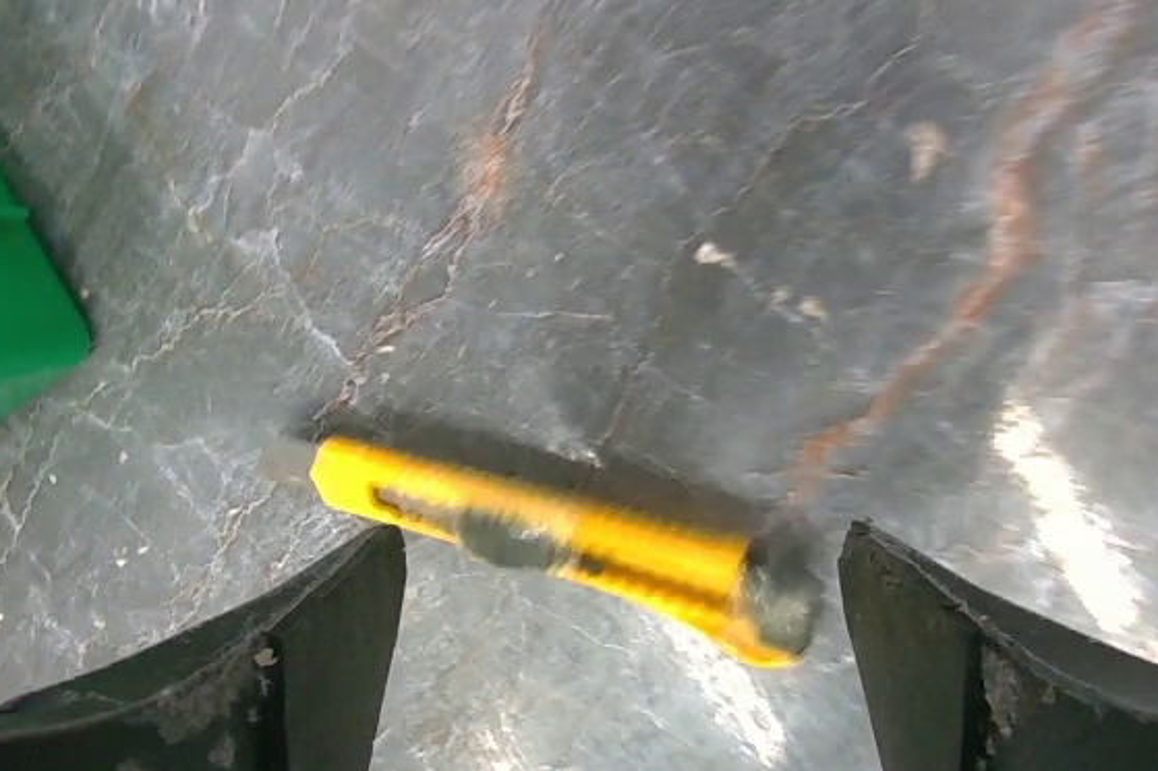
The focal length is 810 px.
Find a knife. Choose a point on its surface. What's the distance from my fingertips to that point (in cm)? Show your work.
Where the fingertips would meet: at (622, 548), depth ≈ 14.9 cm
Knife: at (566, 541), depth ≈ 18.4 cm
Forward = object depth - fingertip depth = 18.4 - 14.9 = 3.5 cm
Right of the fingertips ≈ -1.3 cm
Down from the fingertips ≈ 0.3 cm
Total distance = sqrt(forward^2 + right^2 + down^2) = sqrt(3.5^2 + (-1.3)^2 + 0.3^2) = 3.7 cm
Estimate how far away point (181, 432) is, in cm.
22.8
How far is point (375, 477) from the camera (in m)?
0.198
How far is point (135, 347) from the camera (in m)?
0.226
